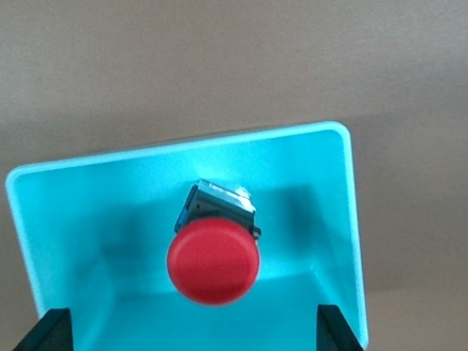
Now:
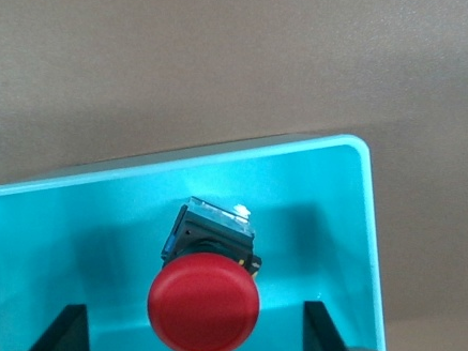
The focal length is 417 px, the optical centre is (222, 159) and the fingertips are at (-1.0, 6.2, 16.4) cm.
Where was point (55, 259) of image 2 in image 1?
[83, 231]
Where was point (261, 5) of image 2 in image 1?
[262, 13]
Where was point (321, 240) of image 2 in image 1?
[313, 218]
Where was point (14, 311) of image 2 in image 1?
[54, 272]
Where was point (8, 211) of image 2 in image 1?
[47, 187]
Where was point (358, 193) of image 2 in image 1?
[341, 174]
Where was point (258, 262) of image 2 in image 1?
[258, 232]
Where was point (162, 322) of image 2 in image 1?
[179, 276]
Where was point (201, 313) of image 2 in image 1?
[213, 266]
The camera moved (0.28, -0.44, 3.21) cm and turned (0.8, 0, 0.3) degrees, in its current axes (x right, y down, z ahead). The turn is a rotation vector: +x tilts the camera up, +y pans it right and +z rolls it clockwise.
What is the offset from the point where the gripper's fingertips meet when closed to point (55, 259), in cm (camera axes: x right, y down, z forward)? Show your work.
In image 1: (83, 231)
Lens distortion: small
Corrected for the turn = (83, 231) rotated by (-0.8, 0, -0.3) degrees = (83, 238)
Shift in x = 83 - 55 = 28 px
Pixels from centre = 83 - 222 = -139 px
Depth = (focal length * move right - pixels from centre * move ahead) / shift = (417 * 0.28 - (-139) * 3.21) / 28 = (116.76 - (-446.19)) / 28 = 562.95 / 28 = 20.1 cm
Right of the camera ~ -8.2 cm
Down from the camera ~ 4.9 cm
Offset = (right, down, depth) - fingertips = (-8.2, 4.9, 20.1) - (-1.0, 6.2, 16.4) = (-7.2, -1.3, 3.7) cm
Would closing now pinch that exact spot? no
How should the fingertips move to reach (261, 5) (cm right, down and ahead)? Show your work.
In image 1: (262, 13)
Lens distortion: small
Corrected for the turn = (262, 13) rotated by (-0.8, 0, -0.3) degrees = (261, 19)
Shift in y = 19 - 5 = 14 px
Pixels from centre = 19 - 159 = -140 px
Depth = (focal length * move down - pixels from centre * move ahead) / shift = (417 * (-0.44) - (-140) * 3.21) / 14 = (-183.48 - (-449.4)) / 14 = 265.92 / 14 = 19.0 cm
Right of the camera = (x - centre x) * depth / focal length = (261 - 222) * 19.0 / 417 = 1.8 cm
Down from the camera = (y - centre y) * depth / focal length = (5 - 159) * 19.0 / 417 = -7.0 cm
Offset = (right, down, depth) - fingertips = (1.8, -7.0, 19.0) - (-1.0, 6.2, 16.4) = (2.8, -13.2, 2.6) cm
Would closing now pinch that exact spot? no
